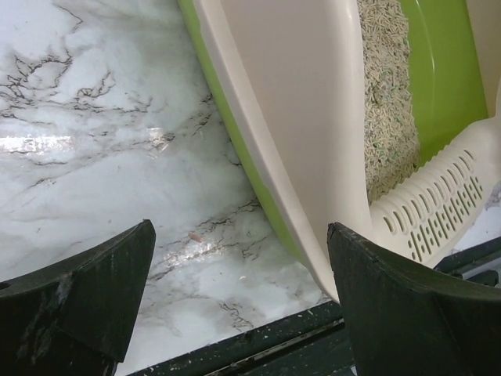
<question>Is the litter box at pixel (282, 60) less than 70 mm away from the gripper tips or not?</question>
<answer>no</answer>
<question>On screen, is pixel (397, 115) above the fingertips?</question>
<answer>yes</answer>
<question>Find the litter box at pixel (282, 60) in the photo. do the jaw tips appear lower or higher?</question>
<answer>lower</answer>
